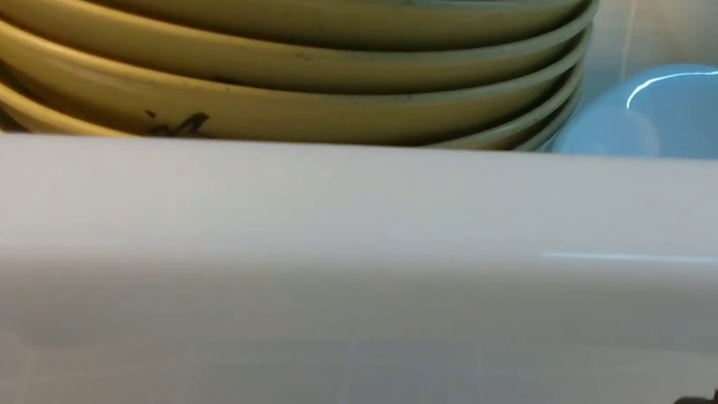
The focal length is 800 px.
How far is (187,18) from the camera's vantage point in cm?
17.8

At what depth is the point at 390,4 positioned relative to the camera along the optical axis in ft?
0.565

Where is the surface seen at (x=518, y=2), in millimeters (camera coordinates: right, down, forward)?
(37, -47, 190)

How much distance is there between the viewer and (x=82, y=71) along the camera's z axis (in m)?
0.189

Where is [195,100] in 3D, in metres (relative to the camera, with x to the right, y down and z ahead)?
(-0.036, -0.023, 0.188)

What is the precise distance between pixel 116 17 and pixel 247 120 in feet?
0.113

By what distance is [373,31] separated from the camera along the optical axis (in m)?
0.178

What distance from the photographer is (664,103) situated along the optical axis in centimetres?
24.6

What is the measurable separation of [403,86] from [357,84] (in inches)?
0.45

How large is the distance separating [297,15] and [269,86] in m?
0.023

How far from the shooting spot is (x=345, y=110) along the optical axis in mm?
192

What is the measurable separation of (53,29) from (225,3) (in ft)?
0.143

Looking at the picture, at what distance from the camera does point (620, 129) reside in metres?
0.240

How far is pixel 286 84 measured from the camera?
0.620 ft

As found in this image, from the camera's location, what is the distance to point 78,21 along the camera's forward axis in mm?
184

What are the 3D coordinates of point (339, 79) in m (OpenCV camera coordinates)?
(-0.004, -0.028, 0.187)
